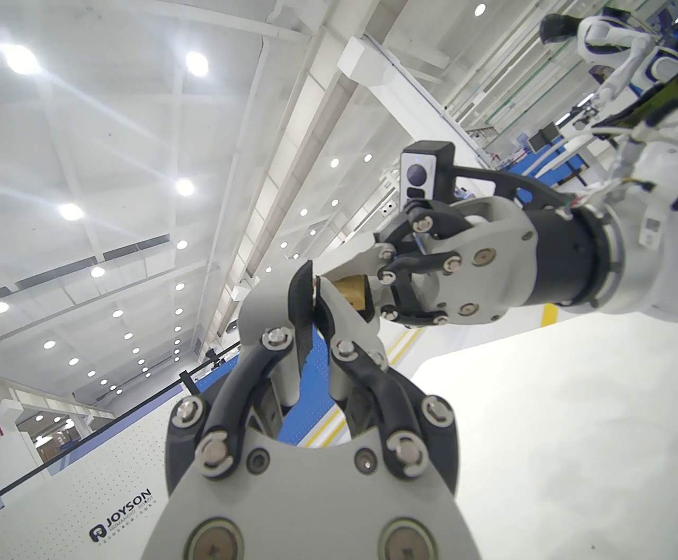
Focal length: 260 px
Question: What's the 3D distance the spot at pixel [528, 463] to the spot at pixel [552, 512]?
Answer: 6.3 cm

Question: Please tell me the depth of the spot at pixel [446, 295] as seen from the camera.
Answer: 14.9 cm

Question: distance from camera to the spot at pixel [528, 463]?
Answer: 27.4 cm

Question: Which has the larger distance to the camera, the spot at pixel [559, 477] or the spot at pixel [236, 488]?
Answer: The spot at pixel [559, 477]

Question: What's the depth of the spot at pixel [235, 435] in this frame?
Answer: 7.0 cm

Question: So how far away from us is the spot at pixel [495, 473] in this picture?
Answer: 29.7 cm

